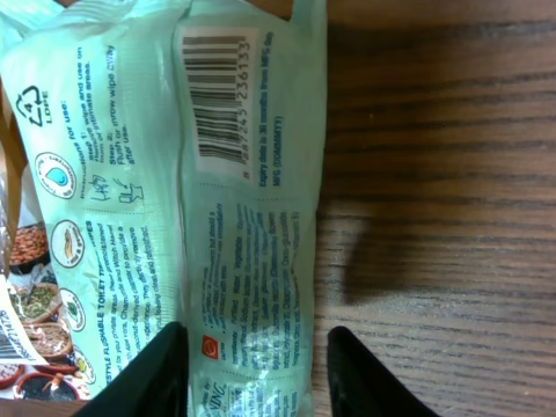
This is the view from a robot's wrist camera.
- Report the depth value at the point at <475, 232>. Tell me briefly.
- Depth: 8.9cm.
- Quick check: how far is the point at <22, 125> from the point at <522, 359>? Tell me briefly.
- Close to 14.1cm.
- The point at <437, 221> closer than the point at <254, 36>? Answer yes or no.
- No.
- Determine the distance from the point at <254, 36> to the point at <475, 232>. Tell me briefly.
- Looks like 6.6cm.
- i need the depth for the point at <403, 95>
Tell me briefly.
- Estimated at 8.2cm.
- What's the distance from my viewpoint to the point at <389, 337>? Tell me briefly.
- Around 10.8cm.
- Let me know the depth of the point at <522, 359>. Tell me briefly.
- It's about 9.9cm away.
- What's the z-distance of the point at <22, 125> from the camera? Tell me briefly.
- The point at <22, 125> sits about 9.0cm away.
